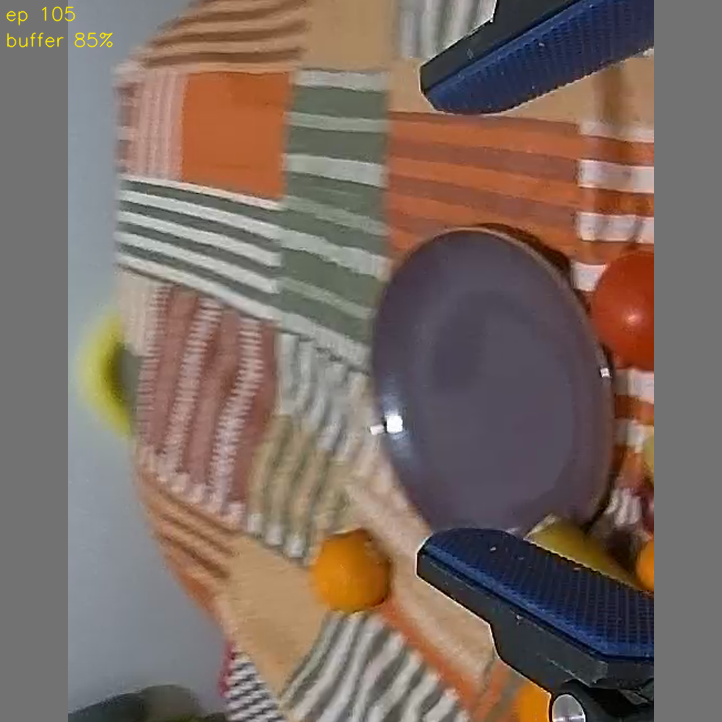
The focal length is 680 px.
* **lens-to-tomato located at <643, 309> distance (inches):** 10.3
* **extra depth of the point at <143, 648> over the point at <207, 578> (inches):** 36.5
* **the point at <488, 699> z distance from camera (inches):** 16.1
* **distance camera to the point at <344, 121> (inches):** 20.1
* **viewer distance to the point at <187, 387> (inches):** 26.2
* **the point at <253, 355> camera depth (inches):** 24.5
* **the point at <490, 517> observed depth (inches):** 15.6
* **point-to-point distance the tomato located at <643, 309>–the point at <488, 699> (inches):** 11.2
